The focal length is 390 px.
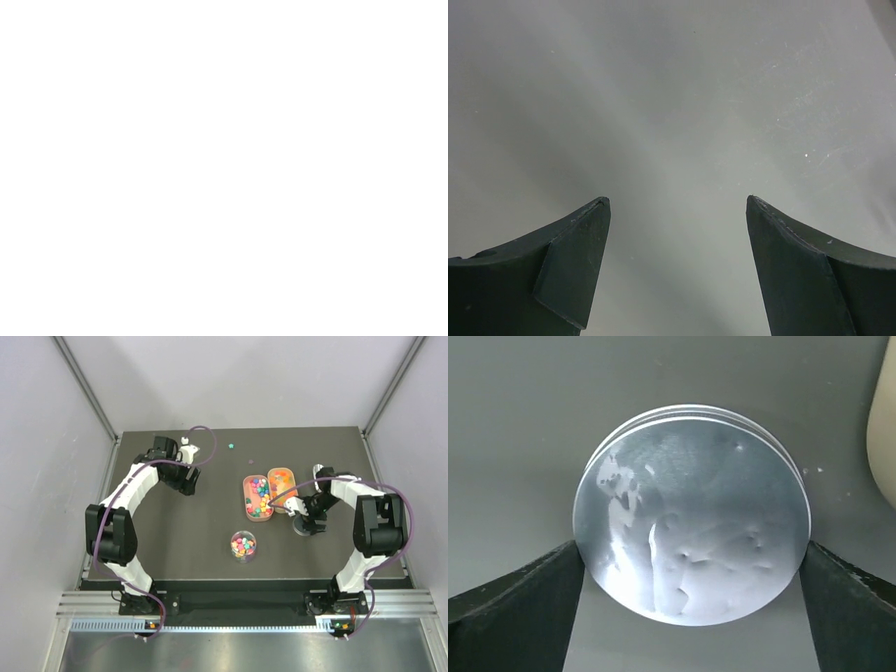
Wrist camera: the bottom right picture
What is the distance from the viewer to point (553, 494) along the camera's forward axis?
0.479 feet

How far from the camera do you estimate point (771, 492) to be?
11.9 centimetres

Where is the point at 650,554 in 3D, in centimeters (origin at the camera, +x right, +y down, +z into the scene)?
(-0.7, 1.7, 12.8)

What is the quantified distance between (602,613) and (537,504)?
0.182 ft

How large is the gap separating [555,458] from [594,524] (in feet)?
0.10

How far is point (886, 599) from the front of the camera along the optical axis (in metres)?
0.09

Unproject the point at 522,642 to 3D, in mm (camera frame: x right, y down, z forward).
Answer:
(-36, 33, 95)

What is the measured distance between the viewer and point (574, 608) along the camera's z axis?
0.13 metres

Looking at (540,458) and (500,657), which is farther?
(540,458)

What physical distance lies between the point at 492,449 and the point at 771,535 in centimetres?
10.2

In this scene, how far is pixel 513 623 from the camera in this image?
0.298ft

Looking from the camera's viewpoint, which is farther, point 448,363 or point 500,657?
point 448,363

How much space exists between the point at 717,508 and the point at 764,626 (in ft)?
0.24

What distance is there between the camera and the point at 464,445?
0.14 metres

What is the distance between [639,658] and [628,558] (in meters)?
0.07

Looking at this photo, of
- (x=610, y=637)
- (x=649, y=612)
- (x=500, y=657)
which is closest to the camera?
(x=500, y=657)

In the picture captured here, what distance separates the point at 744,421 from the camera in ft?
0.41

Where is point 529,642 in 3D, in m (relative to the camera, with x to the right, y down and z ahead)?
(-0.036, 0.035, 0.099)

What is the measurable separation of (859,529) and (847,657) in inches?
2.40

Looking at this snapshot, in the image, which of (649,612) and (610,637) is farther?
(610,637)

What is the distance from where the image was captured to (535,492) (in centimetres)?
14.6

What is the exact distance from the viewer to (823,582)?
4.50 inches

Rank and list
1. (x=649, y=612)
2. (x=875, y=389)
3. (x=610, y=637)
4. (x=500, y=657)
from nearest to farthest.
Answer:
(x=500, y=657) → (x=875, y=389) → (x=649, y=612) → (x=610, y=637)
